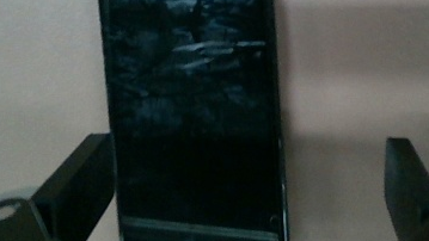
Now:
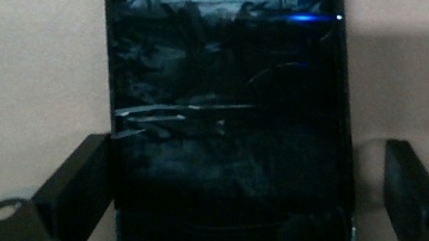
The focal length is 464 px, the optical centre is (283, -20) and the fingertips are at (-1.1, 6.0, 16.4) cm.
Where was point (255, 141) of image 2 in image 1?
[209, 97]
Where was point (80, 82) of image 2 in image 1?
[77, 51]
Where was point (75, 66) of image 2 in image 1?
[72, 35]
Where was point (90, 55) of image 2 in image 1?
[85, 27]
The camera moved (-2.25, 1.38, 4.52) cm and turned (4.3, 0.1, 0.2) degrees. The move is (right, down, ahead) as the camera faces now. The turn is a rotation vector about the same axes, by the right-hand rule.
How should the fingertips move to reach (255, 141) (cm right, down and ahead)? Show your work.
Same point in image 1: (209, 97)
Lens distortion: small
With the camera's turn undone = (209, 97) rotated by (-4.3, -0.1, -0.2) degrees = (207, 135)
Parallax in x = 207 - 255 = -48 px
Pixels from centre = 207 - 283 = -76 px
Depth = (focal length * move right - pixels from centre * move ahead) / parallax = (464 * (-2.25) - (-76) * 4.52) / (-48) = (-1044 - (-343.52)) / (-48) = -700.48 / (-48) = 14.6 cm
Right of the camera = (x - centre x) * depth / focal length = (255 - 283) * 14.6 / 464 = -0.9 cm
Down from the camera = (y - centre y) * depth / focal length = (141 - (-20)) * 14.6 / 464 = 5.1 cm
From the fingertips = (right, down, depth) - fingertips = (-0.9, 5.1, 14.6) - (-1.1, 6.0, 16.4) = (0.2, -0.9, -1.8) cm
Between the fingers? maybe
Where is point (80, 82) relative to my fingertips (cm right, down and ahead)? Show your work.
Same point in image 1: (77, 51)
Lens distortion: small
With the camera's turn undone = (77, 51) rotated by (-4.3, -0.1, -0.2) degrees = (73, 88)
Parallax in x = 73 - 80 = -7 px, too small to triangulate
Depth by eye ~ 14.9 cm
Right of the camera = (x - centre x) * depth / focal length = (80 - 283) * 14.9 / 464 = -6.5 cm
Down from the camera = (y - centre y) * depth / focal length = (82 - (-20)) * 14.9 / 464 = 3.3 cm
From the fingertips = (right, down, depth) - fingertips = (-6.5, 3.3, 14.9) - (-1.1, 6.0, 16.4) = (-5.4, -2.7, -1.5) cm
Between the fingers? no
